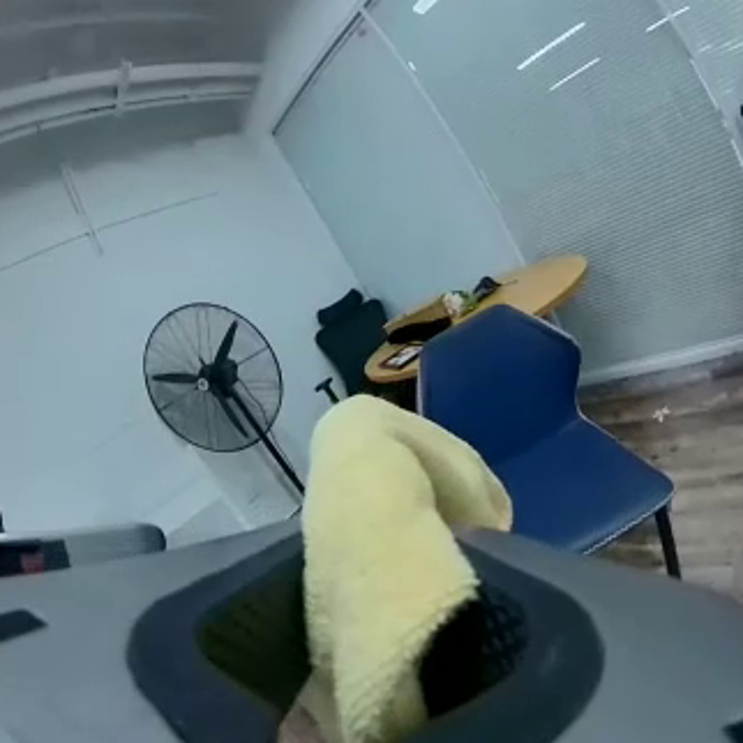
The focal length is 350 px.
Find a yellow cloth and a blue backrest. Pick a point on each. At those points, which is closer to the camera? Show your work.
Yellow cloth: pixel (393, 481), depth ≈ 9.2 cm
Blue backrest: pixel (497, 379), depth ≈ 86.1 cm
Comparison: 9.2 < 86.1
Closer: yellow cloth
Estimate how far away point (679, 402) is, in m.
1.152
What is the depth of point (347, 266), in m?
2.359
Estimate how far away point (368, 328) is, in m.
2.222
